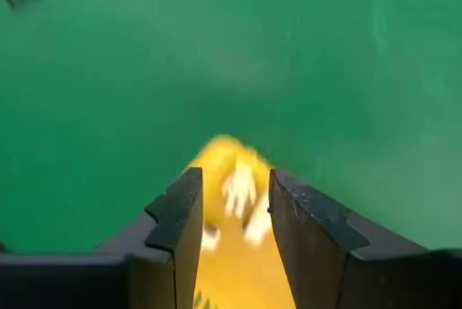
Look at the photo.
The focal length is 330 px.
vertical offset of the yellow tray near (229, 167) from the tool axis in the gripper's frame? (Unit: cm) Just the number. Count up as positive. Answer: -3
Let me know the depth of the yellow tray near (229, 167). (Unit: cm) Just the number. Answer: 19
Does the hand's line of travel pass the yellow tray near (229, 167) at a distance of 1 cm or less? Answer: Nope
